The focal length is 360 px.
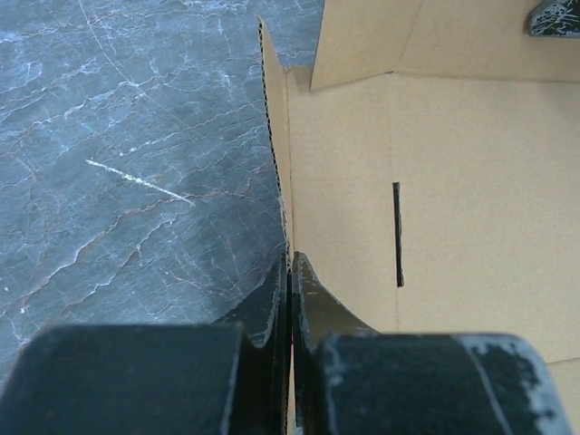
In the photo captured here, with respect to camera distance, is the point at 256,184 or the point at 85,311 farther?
the point at 256,184

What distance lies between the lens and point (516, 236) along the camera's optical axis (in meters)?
0.215

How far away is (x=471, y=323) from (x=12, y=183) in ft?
0.894

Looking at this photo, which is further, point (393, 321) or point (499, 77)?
point (499, 77)

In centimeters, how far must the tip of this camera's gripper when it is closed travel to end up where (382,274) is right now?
7.1

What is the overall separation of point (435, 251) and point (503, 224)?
0.049 metres

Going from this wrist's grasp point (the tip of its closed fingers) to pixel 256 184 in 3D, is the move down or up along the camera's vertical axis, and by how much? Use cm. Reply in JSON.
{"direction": "up", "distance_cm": 4.0}

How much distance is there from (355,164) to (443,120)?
64 millimetres

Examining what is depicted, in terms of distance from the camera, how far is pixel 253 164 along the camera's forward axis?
223 mm

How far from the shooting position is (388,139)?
0.206 metres

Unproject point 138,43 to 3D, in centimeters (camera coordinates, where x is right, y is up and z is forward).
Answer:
(-10.3, 11.6, 23.1)

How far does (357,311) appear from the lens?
0.195 meters

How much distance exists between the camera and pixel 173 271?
0.199 m

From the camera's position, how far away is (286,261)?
0.437 feet

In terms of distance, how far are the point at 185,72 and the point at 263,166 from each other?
0.082m

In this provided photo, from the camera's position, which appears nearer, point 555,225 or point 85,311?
point 85,311

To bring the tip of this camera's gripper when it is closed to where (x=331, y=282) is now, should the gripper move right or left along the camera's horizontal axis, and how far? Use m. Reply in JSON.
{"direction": "right", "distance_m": 0.021}

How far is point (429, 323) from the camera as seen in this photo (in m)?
0.201

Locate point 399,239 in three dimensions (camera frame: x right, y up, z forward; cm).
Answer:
(5.9, -1.2, 20.1)

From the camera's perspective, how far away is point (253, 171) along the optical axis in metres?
0.222

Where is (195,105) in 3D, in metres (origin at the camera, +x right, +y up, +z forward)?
(-0.064, 0.073, 0.227)

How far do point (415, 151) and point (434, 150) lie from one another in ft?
0.041

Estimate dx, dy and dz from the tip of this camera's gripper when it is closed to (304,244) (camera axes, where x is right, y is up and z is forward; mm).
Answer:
(6, 5, 42)

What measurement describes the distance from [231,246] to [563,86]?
240 millimetres

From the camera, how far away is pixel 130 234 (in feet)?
0.657
